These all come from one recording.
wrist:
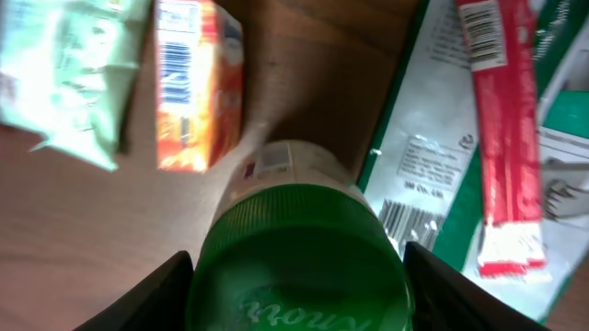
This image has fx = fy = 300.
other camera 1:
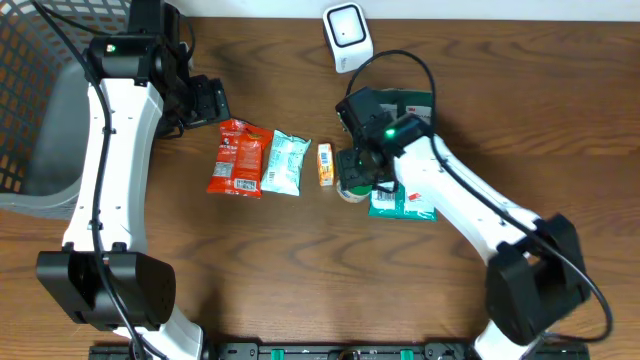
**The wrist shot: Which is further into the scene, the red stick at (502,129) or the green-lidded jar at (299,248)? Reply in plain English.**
Looks like the red stick.

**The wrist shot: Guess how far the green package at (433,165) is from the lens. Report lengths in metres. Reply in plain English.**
The green package at (433,165) sits about 0.166 meters away.

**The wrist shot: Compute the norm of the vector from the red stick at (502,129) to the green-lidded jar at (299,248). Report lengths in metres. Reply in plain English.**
The distance is about 0.134 meters.

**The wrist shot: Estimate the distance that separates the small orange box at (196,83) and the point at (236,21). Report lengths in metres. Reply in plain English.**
0.048 meters

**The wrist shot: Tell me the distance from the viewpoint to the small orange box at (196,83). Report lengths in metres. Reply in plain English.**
It's about 0.126 meters away.

